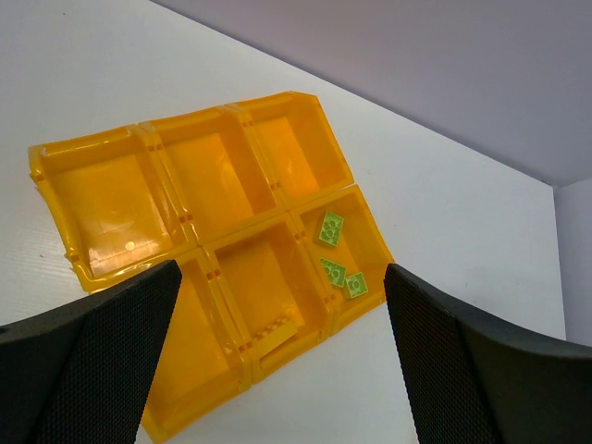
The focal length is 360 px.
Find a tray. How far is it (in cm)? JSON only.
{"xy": [83, 148], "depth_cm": 41.7}
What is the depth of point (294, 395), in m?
0.490
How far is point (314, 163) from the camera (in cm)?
56.3
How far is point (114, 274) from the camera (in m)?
0.368
